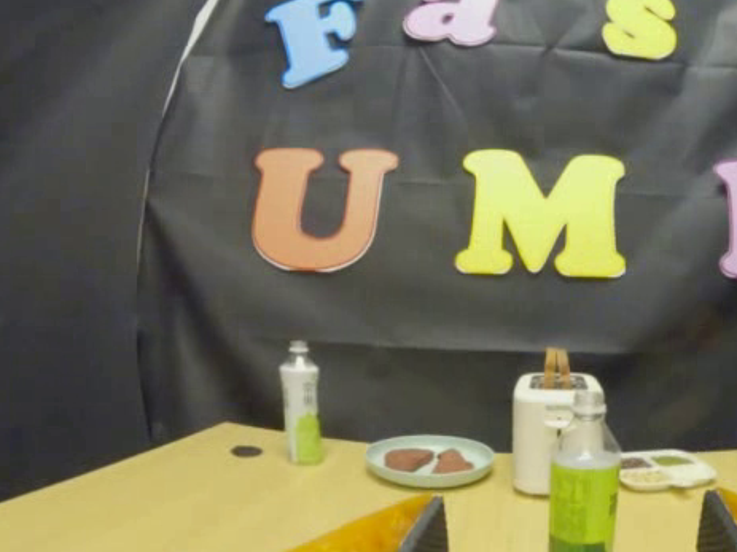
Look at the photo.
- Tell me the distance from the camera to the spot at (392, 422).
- 37.2 inches or so.
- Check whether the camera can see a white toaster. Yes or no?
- yes
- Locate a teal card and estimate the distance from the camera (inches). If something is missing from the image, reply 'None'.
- None
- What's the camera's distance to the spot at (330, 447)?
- Maybe 33.9 inches.
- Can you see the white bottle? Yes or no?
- yes
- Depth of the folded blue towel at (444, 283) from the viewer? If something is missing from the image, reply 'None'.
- None
